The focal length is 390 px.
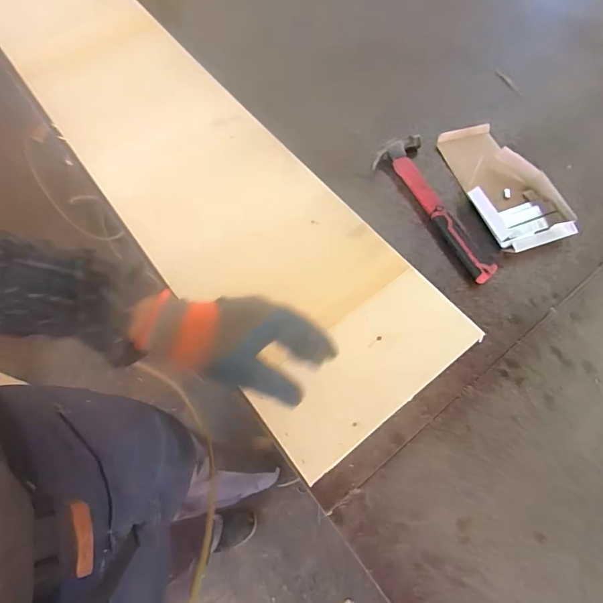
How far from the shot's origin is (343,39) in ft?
4.03

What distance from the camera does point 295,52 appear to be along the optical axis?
126.2 centimetres

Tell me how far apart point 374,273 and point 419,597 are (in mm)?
442

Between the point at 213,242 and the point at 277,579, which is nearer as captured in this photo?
the point at 213,242

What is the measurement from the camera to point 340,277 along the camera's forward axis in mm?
654

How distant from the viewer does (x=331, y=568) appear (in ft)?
3.60

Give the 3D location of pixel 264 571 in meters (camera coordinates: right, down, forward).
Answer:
(-0.106, 0.781, 1.128)

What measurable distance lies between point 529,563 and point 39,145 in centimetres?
237.9

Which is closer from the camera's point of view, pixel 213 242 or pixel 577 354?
pixel 577 354

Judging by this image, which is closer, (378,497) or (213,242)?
(378,497)

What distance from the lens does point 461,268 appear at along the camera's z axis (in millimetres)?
659

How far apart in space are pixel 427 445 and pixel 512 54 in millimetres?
1139

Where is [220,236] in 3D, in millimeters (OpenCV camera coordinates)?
(-149, -119, 721)

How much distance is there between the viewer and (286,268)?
0.67 meters

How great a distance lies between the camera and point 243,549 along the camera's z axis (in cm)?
114.0

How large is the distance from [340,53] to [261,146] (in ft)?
2.39

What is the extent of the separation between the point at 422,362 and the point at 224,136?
0.57 m

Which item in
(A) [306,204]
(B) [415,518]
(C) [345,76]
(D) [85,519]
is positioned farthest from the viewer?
(C) [345,76]

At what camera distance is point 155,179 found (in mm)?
781

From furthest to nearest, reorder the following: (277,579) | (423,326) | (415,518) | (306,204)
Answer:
(277,579) > (306,204) > (423,326) > (415,518)

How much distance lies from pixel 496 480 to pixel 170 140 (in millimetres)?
827

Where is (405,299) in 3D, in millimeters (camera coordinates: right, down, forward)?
(161, -4, 607)

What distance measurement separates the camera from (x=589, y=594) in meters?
0.47
